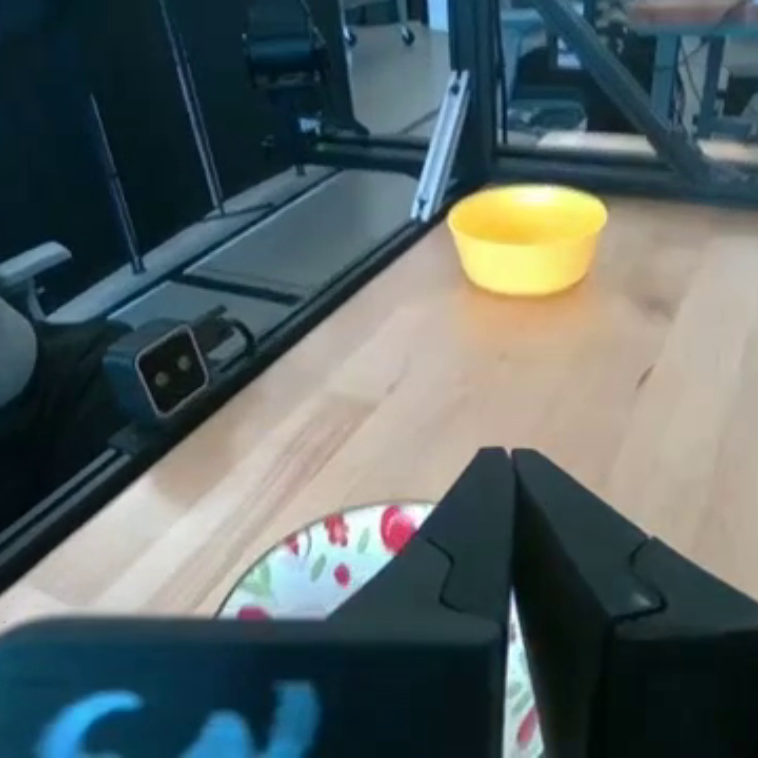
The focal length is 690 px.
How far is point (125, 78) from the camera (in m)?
2.478
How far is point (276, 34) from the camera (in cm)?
76.7
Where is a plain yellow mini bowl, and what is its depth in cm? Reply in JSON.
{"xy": [525, 228], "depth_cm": 60.3}
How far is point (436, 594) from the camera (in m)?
0.061
